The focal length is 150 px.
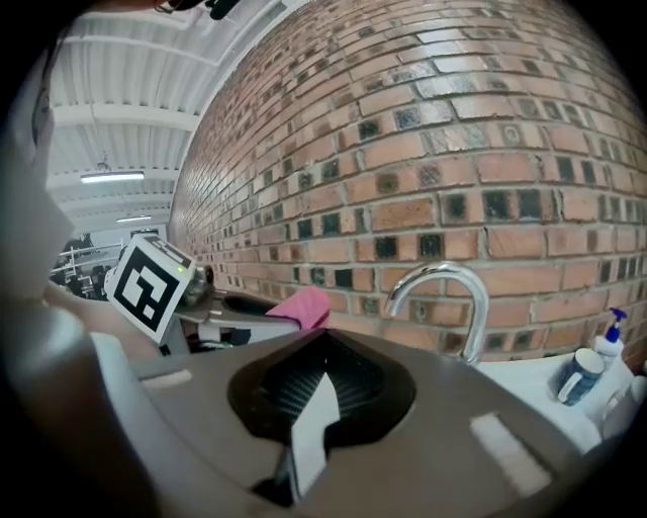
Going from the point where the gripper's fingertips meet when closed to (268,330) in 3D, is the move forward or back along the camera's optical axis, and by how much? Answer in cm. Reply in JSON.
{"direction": "forward", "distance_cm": 3.3}

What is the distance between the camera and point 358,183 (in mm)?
285

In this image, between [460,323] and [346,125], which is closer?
[460,323]

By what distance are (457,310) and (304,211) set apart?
38.7cm

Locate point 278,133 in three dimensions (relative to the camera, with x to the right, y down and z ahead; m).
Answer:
(-0.146, -0.380, 0.385)

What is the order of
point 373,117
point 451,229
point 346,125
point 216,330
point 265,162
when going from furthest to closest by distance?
point 265,162 → point 346,125 → point 373,117 → point 451,229 → point 216,330

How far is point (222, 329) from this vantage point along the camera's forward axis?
0.115m

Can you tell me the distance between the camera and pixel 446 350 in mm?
228

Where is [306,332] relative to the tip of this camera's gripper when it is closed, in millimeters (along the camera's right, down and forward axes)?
(-6, 1, -6)

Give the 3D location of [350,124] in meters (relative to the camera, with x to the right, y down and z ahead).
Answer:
(0.052, -0.282, 0.267)

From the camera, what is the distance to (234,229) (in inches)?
24.16

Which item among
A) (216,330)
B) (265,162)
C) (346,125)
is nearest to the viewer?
(216,330)

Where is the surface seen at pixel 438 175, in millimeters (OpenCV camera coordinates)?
(187, -134, 203)

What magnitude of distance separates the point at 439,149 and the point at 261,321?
1.179ft

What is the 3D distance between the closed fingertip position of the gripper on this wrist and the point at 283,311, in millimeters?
79

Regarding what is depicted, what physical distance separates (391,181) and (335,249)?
180 millimetres

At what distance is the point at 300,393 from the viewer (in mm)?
72

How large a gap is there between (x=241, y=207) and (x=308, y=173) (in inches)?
14.28

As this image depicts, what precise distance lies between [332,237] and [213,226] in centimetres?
82.5

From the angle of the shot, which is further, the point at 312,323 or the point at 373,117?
the point at 373,117

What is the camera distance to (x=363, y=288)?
315 millimetres

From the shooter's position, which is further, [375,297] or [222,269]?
[222,269]

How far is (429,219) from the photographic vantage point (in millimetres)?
225

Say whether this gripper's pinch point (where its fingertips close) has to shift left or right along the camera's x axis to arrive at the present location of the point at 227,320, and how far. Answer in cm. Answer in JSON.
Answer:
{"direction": "left", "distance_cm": 8.1}

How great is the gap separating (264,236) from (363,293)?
1.185ft

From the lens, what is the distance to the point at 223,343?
0.392ft

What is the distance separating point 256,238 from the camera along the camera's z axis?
20.24 inches
